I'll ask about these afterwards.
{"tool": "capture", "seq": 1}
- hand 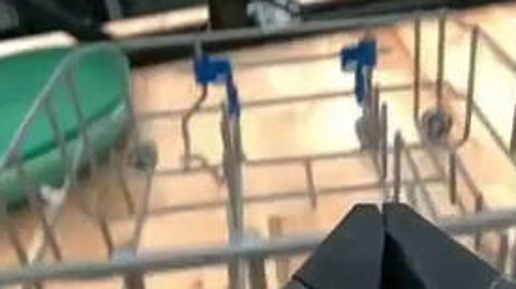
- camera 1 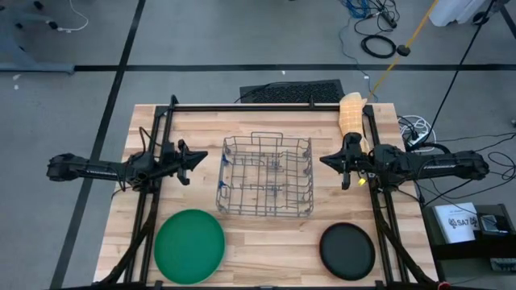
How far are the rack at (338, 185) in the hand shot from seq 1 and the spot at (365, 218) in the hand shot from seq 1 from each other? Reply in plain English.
roughly 378 mm
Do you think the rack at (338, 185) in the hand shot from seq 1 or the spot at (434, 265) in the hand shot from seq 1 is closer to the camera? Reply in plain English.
The closer one is the spot at (434, 265) in the hand shot from seq 1.
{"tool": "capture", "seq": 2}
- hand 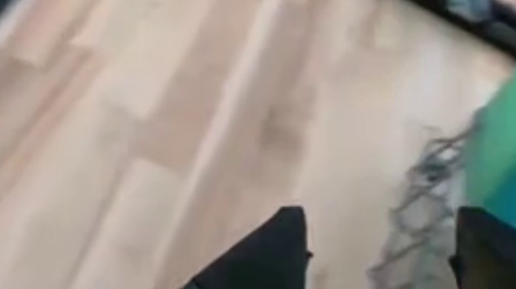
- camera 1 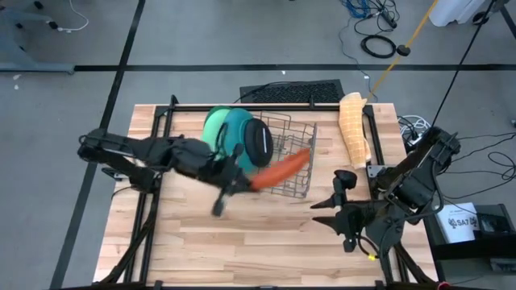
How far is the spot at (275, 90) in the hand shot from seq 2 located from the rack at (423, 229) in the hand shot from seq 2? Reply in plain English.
I get 187 mm.
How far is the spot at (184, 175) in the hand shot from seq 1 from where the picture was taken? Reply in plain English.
520 mm.
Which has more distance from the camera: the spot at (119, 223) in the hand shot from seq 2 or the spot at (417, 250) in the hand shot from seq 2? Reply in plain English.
Looks like the spot at (417, 250) in the hand shot from seq 2.
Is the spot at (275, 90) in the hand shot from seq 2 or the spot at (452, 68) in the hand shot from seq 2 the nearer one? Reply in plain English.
The spot at (275, 90) in the hand shot from seq 2 is the nearer one.
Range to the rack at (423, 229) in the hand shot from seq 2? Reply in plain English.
It's roughly 546 mm from the lens.
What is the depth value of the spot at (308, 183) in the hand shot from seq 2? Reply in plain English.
528 mm or so.
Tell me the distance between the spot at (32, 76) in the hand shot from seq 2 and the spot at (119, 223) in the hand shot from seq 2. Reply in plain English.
approx 137 mm
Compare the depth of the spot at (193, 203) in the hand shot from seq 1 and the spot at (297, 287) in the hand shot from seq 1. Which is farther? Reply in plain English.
The spot at (193, 203) in the hand shot from seq 1, by depth.
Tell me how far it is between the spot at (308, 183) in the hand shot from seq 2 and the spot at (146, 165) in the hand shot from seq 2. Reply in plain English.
~138 mm
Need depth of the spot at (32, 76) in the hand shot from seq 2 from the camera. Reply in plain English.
Maybe 487 mm.
